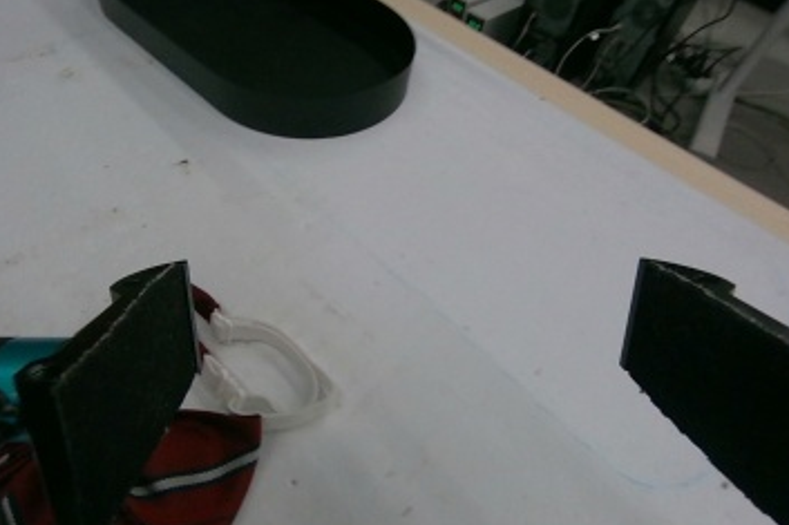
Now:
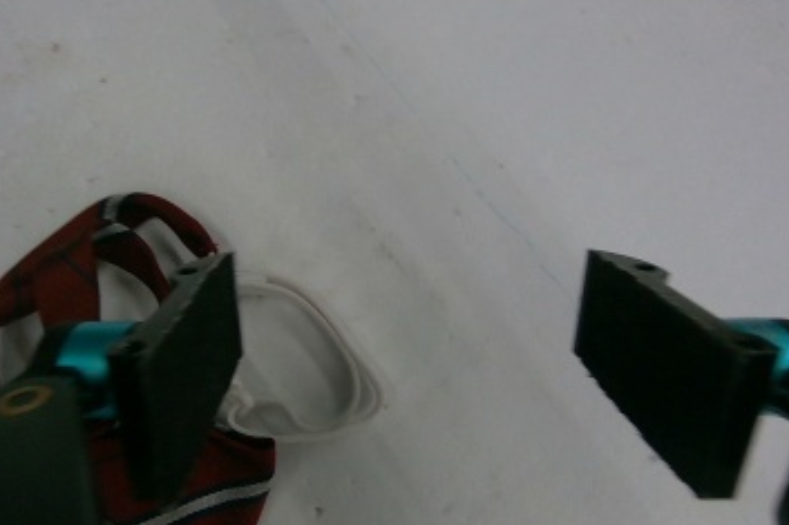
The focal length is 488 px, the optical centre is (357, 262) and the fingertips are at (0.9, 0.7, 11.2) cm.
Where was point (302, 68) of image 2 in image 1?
[271, 211]
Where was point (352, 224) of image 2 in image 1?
[307, 295]
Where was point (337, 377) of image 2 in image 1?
[302, 388]
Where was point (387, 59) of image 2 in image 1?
[324, 204]
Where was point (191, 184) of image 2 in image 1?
[201, 277]
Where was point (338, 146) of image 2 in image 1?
[296, 251]
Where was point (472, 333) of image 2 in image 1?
[394, 355]
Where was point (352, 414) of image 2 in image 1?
[312, 403]
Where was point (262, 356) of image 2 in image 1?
[249, 378]
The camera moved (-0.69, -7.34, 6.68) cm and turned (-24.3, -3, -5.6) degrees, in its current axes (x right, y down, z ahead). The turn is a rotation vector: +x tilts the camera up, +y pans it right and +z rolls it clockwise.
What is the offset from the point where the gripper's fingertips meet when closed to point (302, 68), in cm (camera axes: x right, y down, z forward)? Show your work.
Same point in image 1: (271, 211)
Lens distortion: small
Without the rotation = (271, 211) rotated by (24.3, 3, 5.6) degrees = (304, -30)
Parallax in y = -30 - 68 = -98 px
Pixels from centre = -30 - 262 = -292 px
Depth = (focal length × move down - pixels from centre × move ahead) / parallax = (488 × (-7.34) - (-292) × 6.68) / (-98) = (-3581.92 - (-1950.56)) / (-98) = -1631.36 / (-98) = 16.6 cm
Right of the camera = (x - centre x) × depth / focal length = (302 - 357) × 16.6 / 488 = -1.9 cm
Down from the camera = (y - centre y) × depth / focal length = (68 - 262) × 16.6 / 488 = -6.6 cm
From the fingertips = (right, down, depth) - fingertips = (-1.9, -6.6, 16.6) - (0.9, 0.7, 11.2) = (-2.8, -7.3, 5.4) cm
Between the fingers? no
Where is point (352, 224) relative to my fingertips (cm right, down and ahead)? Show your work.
Same point in image 1: (307, 295)
Lens distortion: small
Without the rotation = (307, 295) rotated by (24.3, 3, 5.6) degrees = (338, 77)
Parallax in y = 77 - 224 = -147 px
Pixels from centre = 77 - 262 = -185 px
Depth = (focal length × move down - pixels from centre × move ahead) / parallax = (488 × (-7.34) - (-185) × 6.68) / (-147) = (-3581.92 - (-1235.8)) / (-147) = -2346.12 / (-147) = 16.0 cm
Right of the camera = (x - centre x) × depth / focal length = (352 - 357) × 16.0 / 488 = -0.2 cm
Down from the camera = (y - centre y) × depth / focal length = (224 - 262) × 16.0 / 488 = -1.2 cm
From the fingertips = (right, down, depth) - fingertips = (-0.2, -1.2, 16.0) - (0.9, 0.7, 11.2) = (-1.1, -1.9, 4.8) cm
Between the fingers? no
